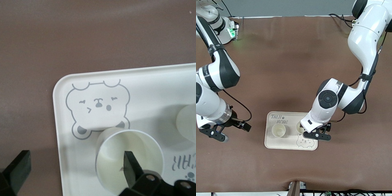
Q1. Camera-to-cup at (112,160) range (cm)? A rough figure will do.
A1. 25 cm.

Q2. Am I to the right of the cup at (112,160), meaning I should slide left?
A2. No.

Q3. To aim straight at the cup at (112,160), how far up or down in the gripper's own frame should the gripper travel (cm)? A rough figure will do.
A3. Down: 4 cm.

